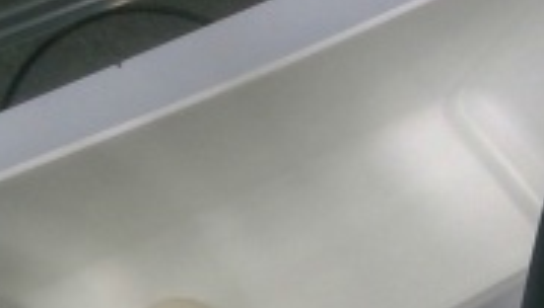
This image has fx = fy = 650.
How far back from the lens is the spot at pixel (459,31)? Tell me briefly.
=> The range from the camera to the spot at pixel (459,31) is 0.268 m.
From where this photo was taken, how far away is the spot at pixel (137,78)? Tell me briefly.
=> The spot at pixel (137,78) lies at roughly 0.320 m from the camera.
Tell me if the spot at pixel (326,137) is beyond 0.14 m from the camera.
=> yes
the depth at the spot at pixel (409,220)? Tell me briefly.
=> From where the picture was taken, the spot at pixel (409,220) is about 0.293 m away.
